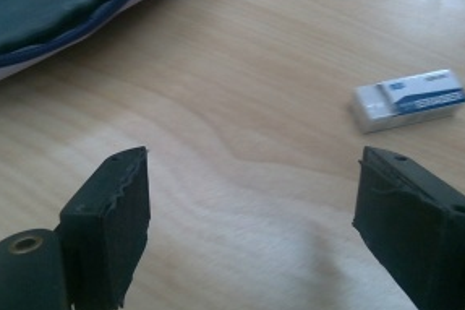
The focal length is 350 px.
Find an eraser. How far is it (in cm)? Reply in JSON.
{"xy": [422, 98], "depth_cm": 14.3}
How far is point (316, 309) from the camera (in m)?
0.116
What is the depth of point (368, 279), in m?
0.120
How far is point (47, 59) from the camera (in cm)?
17.3
